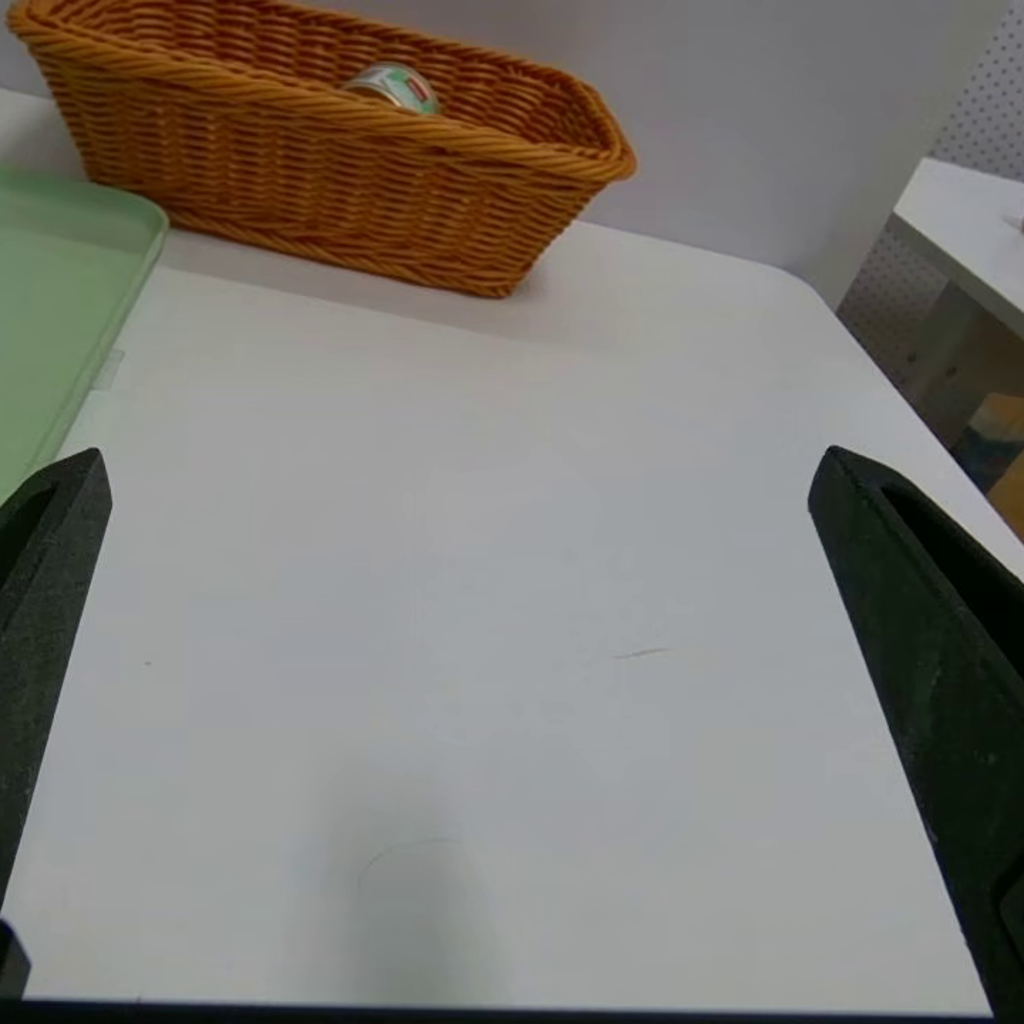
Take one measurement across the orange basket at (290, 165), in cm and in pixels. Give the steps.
Real span ≈ 25.1 cm
Edges: (42, 69), (590, 198)
Span in the image = √((590 - 42)² + (198 - 69)²) = 563 px
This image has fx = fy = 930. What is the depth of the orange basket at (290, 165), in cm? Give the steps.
Distance = focal length × real span / span in the image = 930 × 25.1 / 563 = 41.5 cm
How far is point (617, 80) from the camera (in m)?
0.57
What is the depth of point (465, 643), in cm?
27.8
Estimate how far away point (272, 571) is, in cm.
28.5
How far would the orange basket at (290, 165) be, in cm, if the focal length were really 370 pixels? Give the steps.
Distance = focal length × real span / span in the image = 370 × 25.1 / 563 = 16.5 cm
